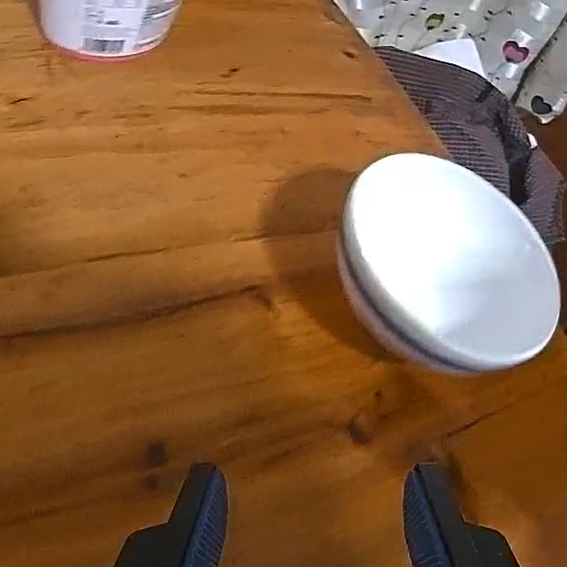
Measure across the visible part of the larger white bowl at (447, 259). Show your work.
Actual size ≈ 11.2 cm
Opposite edges: (359, 175), (541, 349)
Apparent size = √((541 − 359)² + (349 − 175)²) = 252 px
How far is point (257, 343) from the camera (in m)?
0.26
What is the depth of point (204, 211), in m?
0.29
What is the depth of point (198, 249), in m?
0.28
